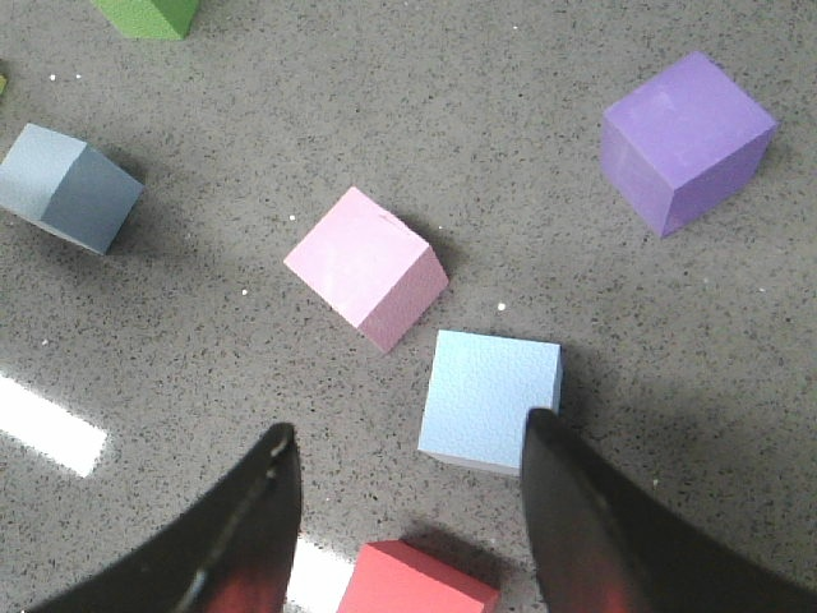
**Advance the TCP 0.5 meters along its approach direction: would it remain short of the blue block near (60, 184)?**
no

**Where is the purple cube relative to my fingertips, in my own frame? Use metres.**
right: 0.136 meters, then up: 0.030 meters, then forward: 0.228 meters

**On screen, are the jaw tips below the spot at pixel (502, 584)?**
no

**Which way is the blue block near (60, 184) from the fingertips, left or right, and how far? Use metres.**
left: 0.230 meters

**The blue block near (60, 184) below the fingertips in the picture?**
no

